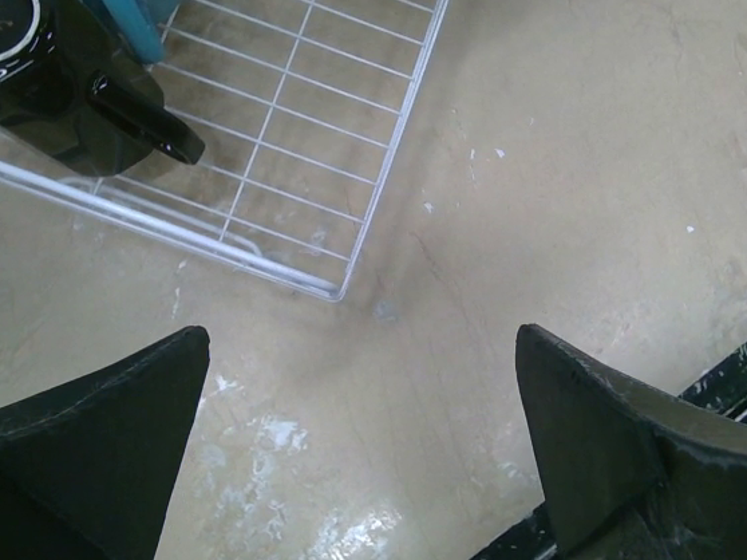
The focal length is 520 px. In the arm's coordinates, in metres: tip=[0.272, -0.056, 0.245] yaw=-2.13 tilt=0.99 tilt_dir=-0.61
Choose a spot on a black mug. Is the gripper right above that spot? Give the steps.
Black mug: at (48, 66)
Where the gripper would land: (351, 336)
Error right in the image ≈ -0.139 m
Error up in the image ≈ 0.120 m
Image right, in the arm's axes = (cos(yaw), sin(yaw)) = (cos(-2.13), sin(-2.13)) = (-0.531, -0.848)
Image up, in the arm's axes = (-sin(yaw), cos(yaw)) = (0.848, -0.531)
Move = error right * image right + error up * image up = -0.139 * (-0.531, -0.848) + 0.120 * (0.848, -0.531) = (0.176, 0.054) m
New position = tip + move = (0.272, -0.056) + (0.176, 0.054) = (0.448, -0.002) m
Length of the move = sqrt(0.176^2 + 0.054^2) = 0.184 m
Lined up (within 0.02 m)? 0.184 >= 0.02, so no
